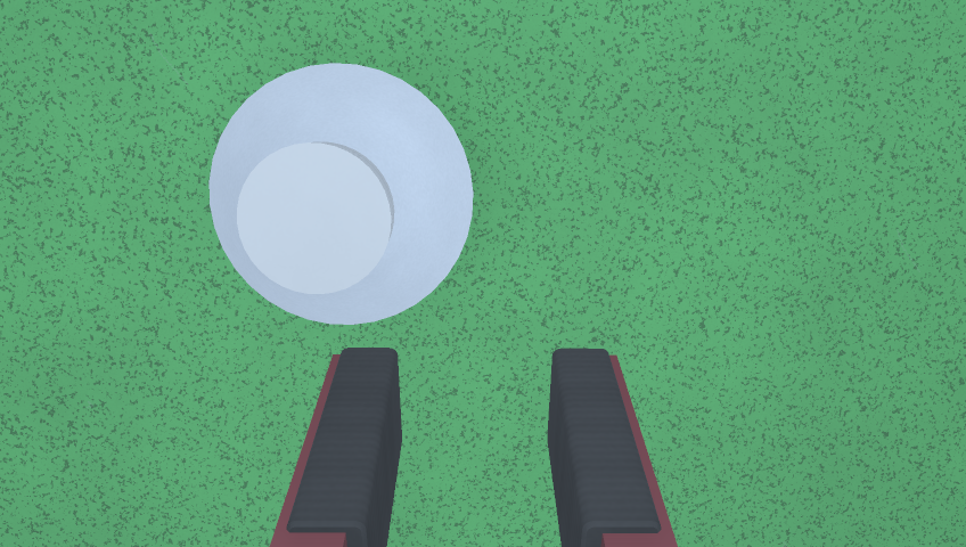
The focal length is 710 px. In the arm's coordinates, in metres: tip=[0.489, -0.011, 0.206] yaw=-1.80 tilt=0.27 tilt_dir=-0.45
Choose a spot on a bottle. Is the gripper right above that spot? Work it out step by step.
Bottle: at (340, 194)
Going straight down, the gripper lands at: (449, 244)
Offset right in the picture ≈ -0.025 m
Offset up in the picture ≈ 0.034 m
Picture right, in the arm's axes = (cos(yaw), sin(yaw)) = (cos(-1.80), sin(-1.80)) = (-0.227, -0.974)
Picture up, in the arm's axes = (-sin(yaw), cos(yaw)) = (0.974, -0.227)
Move = offset right × picture right + offset up × picture up = -0.025 × (-0.227, -0.974) + 0.034 × (0.974, -0.227) = (0.039, 0.017) m
Target = tip + move = (0.489, -0.011) + (0.039, 0.017) = (0.528, 0.006) m
Length of the move = √(0.039² + 0.017²) = 0.043 m
Lined up (within 0.02 m)? 0.043 ≥ 0.02, so no
